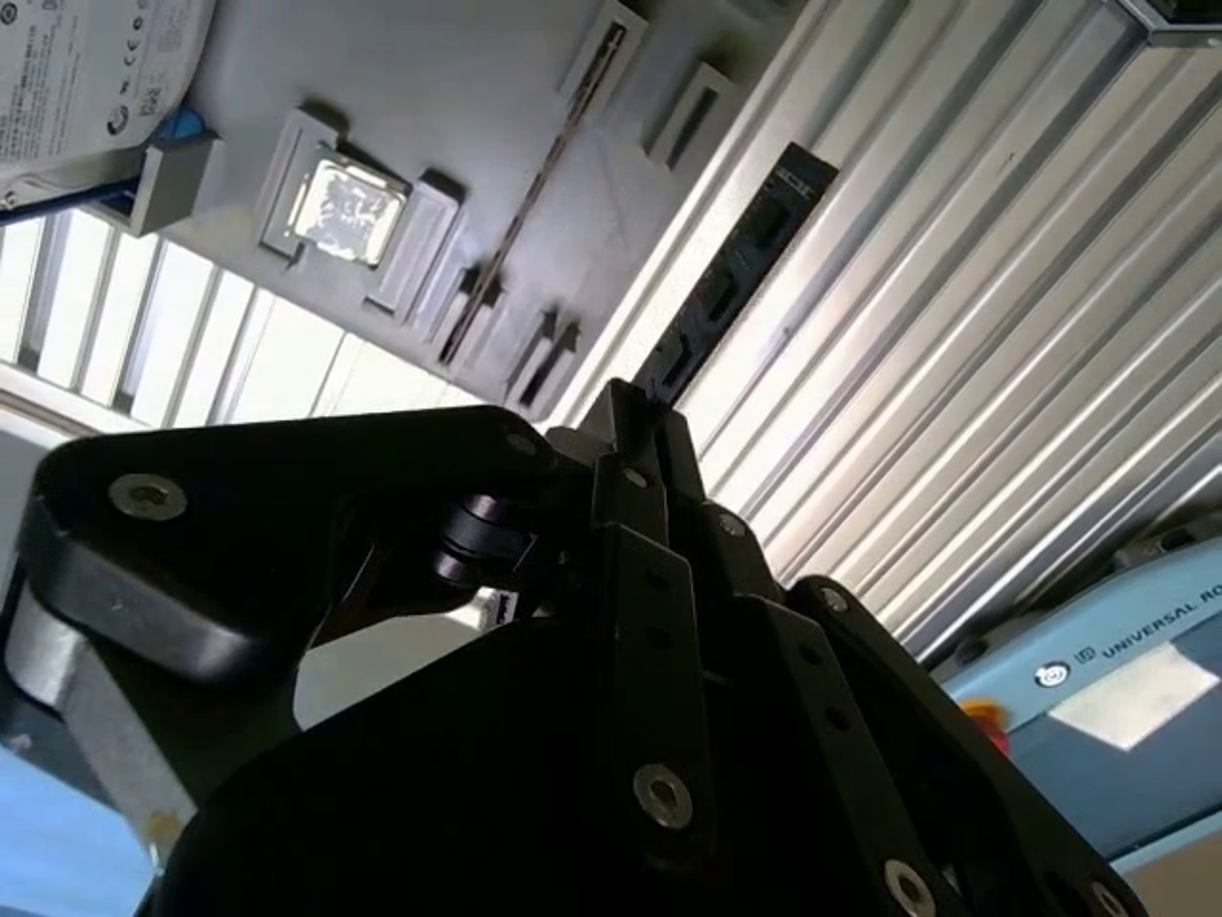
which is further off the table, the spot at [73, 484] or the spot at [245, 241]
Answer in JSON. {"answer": "spot at [73, 484]"}
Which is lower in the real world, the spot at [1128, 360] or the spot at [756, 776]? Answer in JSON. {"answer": "spot at [1128, 360]"}
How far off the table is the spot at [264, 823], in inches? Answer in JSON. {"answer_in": 10.3}
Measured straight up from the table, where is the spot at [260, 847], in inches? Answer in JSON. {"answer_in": 10.4}
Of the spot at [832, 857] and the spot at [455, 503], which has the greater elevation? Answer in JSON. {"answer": "spot at [832, 857]"}
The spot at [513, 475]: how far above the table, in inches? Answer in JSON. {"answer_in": 8.2}
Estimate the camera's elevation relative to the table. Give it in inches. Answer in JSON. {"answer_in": 11.7}
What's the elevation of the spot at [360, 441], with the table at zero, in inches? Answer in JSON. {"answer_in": 8.5}
